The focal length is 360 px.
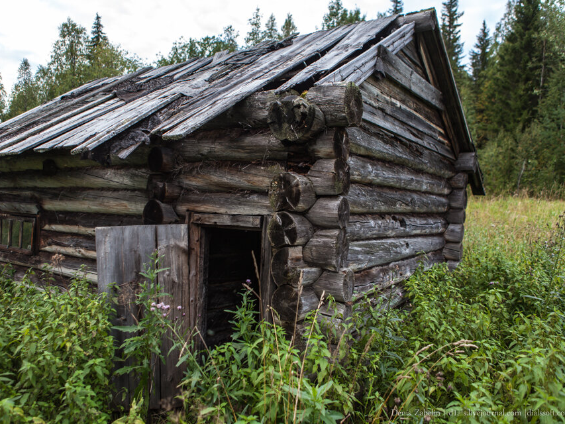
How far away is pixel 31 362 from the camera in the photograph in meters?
2.13

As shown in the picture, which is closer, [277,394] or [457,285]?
[277,394]

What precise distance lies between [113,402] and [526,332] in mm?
3502

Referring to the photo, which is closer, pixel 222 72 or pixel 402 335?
pixel 402 335

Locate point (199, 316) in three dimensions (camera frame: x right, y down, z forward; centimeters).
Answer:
(-88, 110, 373)

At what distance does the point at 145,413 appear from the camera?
9.05ft

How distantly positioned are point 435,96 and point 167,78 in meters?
4.25

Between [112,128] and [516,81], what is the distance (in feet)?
91.3

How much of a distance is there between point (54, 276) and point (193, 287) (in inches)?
116

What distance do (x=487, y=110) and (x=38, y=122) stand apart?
2766 cm

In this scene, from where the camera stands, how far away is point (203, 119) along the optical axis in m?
3.00

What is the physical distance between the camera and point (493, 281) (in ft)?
16.0

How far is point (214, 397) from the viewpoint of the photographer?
2.27 metres

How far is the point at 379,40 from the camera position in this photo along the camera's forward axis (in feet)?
15.3

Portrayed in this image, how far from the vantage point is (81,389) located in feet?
6.53

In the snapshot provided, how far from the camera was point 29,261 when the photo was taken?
18.1ft

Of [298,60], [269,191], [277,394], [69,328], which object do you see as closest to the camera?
[277,394]

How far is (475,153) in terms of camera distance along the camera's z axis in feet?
22.0

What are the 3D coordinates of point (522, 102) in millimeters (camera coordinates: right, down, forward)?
(15260, -6993, 23317)

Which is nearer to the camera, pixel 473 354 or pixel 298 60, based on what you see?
pixel 473 354

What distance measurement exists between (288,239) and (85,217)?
3.38 metres

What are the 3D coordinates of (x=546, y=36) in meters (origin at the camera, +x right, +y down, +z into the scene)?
(15.01, -10.01, 20.85)

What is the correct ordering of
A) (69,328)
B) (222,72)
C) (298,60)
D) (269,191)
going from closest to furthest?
1. (69,328)
2. (269,191)
3. (298,60)
4. (222,72)
